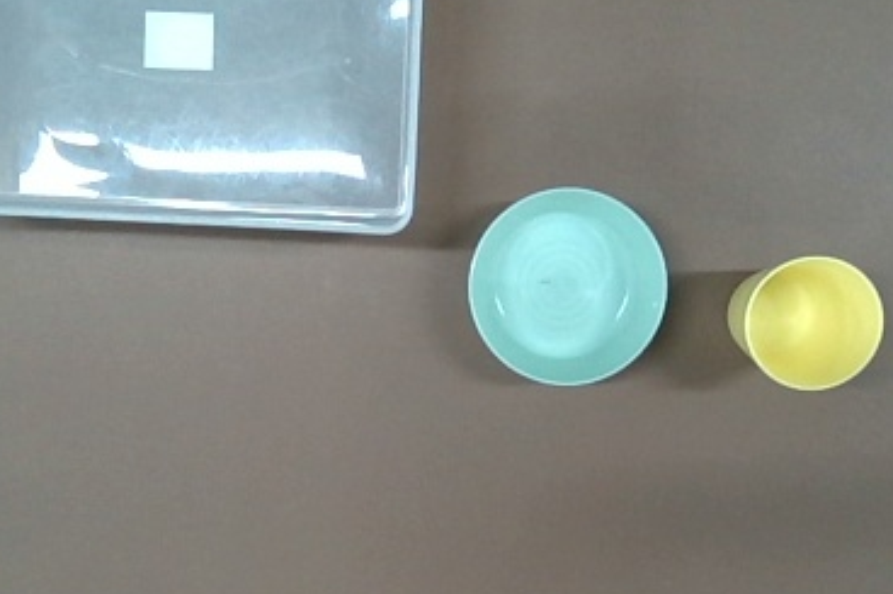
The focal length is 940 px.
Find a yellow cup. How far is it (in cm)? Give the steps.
Location: (809, 313)
Edges: (805, 258), (805, 389)
Size in the image = 389 - 258 = 131 px
Physical size ≈ 8.0 cm
Distance from the camera = focal length × physical size / size in the image = 940 × 8.0 / 131 = 57.4 cm
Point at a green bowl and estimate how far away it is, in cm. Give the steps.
Location: (566, 294)
Edges: (469, 286), (666, 286)
Size in the image = 666 - 469 = 197 px
Physical size ≈ 12.2 cm
Distance from the camera = focal length × physical size / size in the image = 940 × 12.2 / 197 = 58.2 cm
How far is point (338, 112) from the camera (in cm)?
60.3
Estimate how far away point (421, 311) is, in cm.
61.7
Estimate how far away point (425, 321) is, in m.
0.62
